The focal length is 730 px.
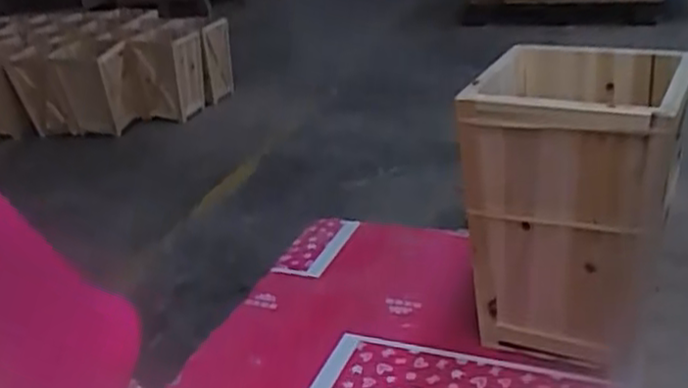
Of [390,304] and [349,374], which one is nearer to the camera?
[349,374]

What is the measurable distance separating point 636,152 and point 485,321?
12.69 inches

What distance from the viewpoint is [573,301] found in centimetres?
94.5

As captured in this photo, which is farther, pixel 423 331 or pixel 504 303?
pixel 423 331

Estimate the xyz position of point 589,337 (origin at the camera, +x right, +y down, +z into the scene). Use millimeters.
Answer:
(323, 189, 952)

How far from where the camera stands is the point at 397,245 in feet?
4.228

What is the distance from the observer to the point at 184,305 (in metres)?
1.895

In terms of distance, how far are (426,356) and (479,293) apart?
122mm

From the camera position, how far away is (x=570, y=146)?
872 mm

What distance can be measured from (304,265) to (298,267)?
1.2cm

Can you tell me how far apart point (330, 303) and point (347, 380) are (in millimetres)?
225

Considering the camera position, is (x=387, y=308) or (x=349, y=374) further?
(x=387, y=308)

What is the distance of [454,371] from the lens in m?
1.003

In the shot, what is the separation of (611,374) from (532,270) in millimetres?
168

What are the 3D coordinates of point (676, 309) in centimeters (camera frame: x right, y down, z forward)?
(39.9, 13.8, 86.9)

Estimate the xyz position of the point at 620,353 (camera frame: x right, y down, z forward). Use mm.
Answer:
(356, 205, 932)

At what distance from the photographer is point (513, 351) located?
39.66 inches

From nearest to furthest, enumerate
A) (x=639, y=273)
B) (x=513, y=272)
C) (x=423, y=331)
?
(x=639, y=273) → (x=513, y=272) → (x=423, y=331)

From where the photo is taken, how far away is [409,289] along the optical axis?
1.199 metres

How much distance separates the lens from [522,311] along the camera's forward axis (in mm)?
988

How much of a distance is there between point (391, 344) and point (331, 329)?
117mm

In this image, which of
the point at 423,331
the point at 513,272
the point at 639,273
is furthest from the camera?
the point at 423,331

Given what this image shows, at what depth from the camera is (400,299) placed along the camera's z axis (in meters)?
1.182
